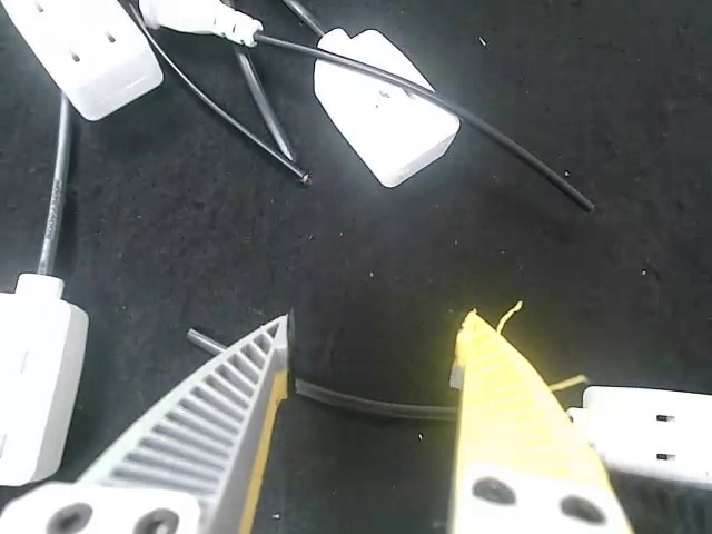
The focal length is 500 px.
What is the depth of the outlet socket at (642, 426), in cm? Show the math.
Real size: about 2.7 cm
Opposite edges: (637, 476), (646, 388)
Size in pixels = sqrt((646 - 637)^2 + (476 - 388)^2) = 88 px
Distance from the camera = focal length * real size / size in pixels = 500 * 2.7 / 88 = 15.3 cm
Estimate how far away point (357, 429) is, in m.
0.162
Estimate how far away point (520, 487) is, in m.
0.073
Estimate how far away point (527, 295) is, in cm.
18.0
